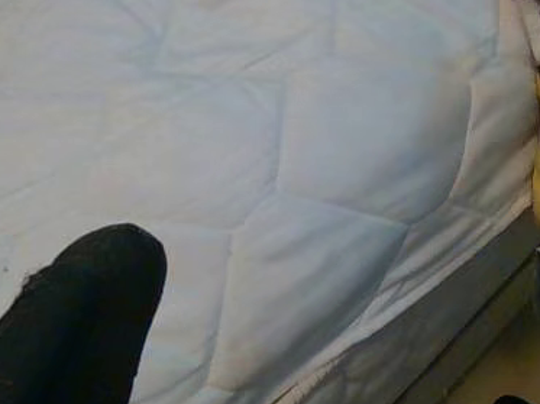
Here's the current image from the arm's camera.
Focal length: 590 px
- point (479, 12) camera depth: 38.7 cm
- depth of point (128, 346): 8.3 cm
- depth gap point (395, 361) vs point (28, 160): 7.4 cm
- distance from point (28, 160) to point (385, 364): 28.1 cm
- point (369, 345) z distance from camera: 38.3 cm
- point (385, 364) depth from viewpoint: 42.7 cm
